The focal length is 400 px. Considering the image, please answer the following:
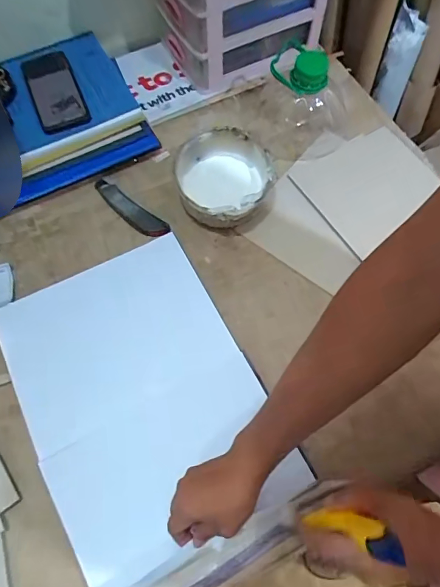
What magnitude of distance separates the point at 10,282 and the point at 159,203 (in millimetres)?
247

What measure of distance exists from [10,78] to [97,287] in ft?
1.306

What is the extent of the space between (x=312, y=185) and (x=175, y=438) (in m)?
0.465

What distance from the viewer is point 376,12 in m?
0.742

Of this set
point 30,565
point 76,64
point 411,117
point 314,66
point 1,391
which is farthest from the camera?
point 411,117

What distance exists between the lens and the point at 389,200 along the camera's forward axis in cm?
73.2

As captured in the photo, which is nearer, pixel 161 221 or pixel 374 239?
pixel 161 221

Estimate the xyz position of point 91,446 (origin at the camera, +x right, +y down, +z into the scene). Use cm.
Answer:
(-15.7, 18.7, 49.1)

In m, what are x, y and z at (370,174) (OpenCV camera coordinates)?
(0.265, -0.210, 0.708)

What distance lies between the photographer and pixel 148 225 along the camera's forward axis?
61.5 cm

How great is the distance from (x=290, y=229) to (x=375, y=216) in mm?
206

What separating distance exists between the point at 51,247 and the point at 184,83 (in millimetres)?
391

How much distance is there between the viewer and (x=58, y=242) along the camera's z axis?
0.609 metres

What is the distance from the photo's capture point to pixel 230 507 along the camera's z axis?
397 mm

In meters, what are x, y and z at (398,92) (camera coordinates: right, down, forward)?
(0.398, -0.449, 0.899)

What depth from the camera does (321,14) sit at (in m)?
0.710

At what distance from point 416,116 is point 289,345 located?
732mm

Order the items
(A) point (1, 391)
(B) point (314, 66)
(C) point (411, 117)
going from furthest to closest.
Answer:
(C) point (411, 117) > (B) point (314, 66) > (A) point (1, 391)

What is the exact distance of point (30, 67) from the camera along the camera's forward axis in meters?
0.658

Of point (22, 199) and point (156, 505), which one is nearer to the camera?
point (156, 505)

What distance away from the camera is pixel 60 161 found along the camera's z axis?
635 millimetres

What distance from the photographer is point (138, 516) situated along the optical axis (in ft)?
1.558

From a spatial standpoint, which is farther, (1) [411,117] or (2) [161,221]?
(1) [411,117]
